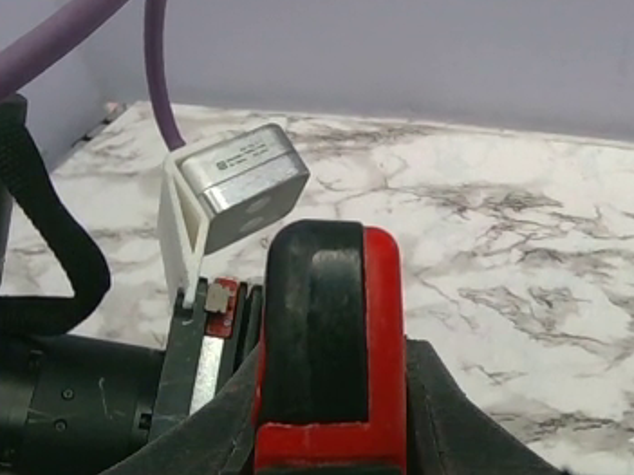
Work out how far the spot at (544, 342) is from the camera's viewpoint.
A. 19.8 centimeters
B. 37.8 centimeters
B
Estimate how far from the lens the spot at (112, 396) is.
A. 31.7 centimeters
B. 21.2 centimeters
B
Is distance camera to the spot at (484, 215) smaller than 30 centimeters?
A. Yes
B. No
B
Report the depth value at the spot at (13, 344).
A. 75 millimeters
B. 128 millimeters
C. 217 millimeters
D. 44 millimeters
C
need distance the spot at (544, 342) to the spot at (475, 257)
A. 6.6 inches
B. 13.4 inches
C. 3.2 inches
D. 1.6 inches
C
